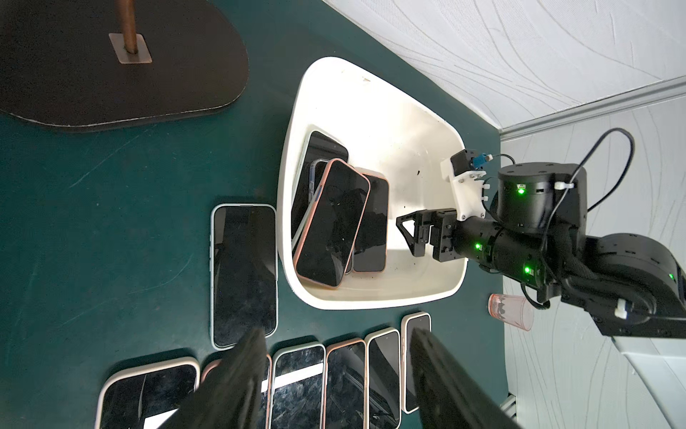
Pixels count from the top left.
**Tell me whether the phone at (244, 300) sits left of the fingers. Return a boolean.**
true

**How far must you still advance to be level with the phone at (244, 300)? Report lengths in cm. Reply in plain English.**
Estimated 13.7 cm.

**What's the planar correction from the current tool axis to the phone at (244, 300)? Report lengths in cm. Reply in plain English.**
The gripper should go 10.9 cm left and 12.3 cm down.

